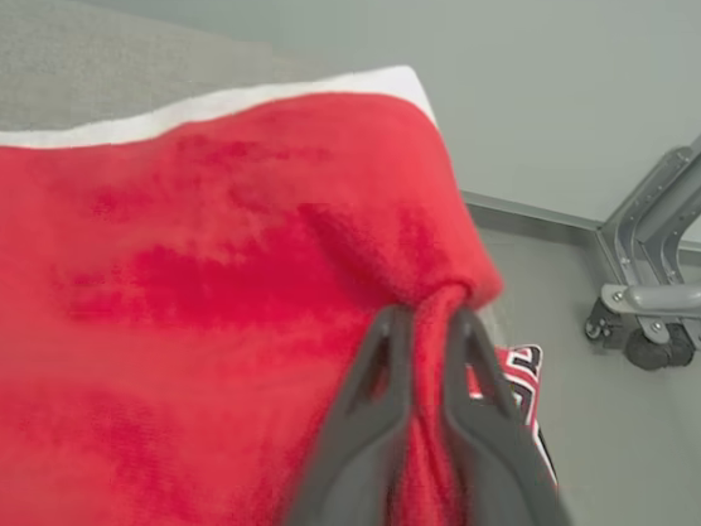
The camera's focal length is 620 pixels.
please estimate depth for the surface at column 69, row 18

Depth: 12.5 inches.

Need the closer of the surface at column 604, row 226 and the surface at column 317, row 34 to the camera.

Pretty sure it's the surface at column 317, row 34.

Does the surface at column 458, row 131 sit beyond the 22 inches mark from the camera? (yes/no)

Yes

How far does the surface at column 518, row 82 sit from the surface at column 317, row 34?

Close to 9.1 inches.

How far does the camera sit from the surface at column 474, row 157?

It's about 30.3 inches away.

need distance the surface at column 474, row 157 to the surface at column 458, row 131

I'd say 1.9 inches.

